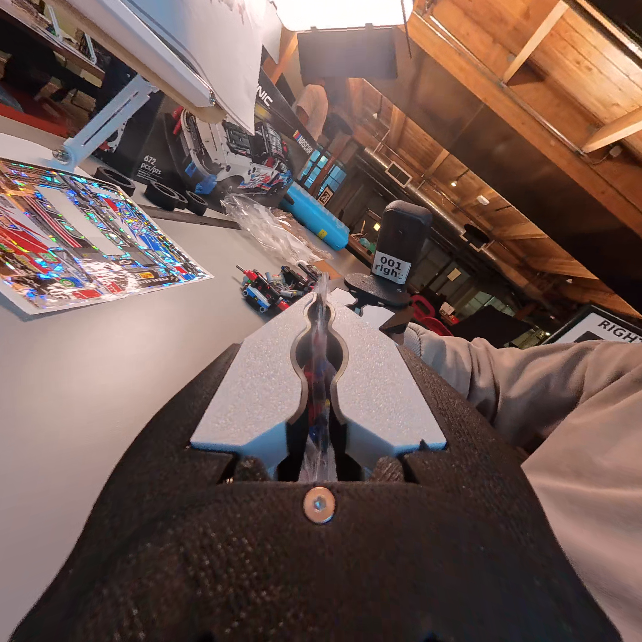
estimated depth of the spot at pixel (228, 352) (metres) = 0.093
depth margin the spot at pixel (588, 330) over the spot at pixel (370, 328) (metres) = 0.594
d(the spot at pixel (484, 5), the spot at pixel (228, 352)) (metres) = 4.657
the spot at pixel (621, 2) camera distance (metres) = 1.780
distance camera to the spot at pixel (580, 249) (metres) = 3.517
